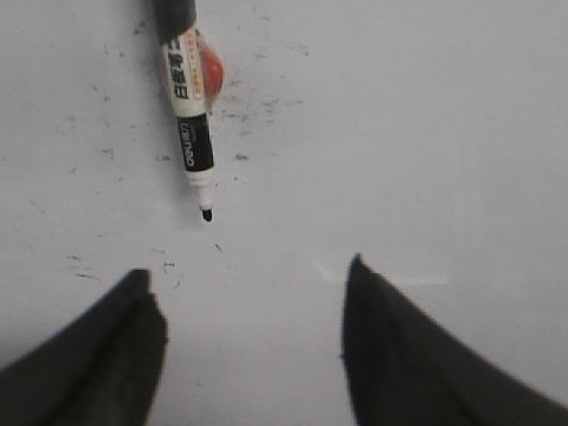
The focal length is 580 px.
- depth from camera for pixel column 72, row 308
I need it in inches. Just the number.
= 13
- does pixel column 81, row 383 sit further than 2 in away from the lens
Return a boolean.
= true
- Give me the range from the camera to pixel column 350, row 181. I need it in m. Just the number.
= 0.31
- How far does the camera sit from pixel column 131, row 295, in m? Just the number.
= 0.11
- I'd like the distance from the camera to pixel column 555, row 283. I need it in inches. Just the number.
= 14
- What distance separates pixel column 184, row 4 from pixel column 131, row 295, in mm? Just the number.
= 167
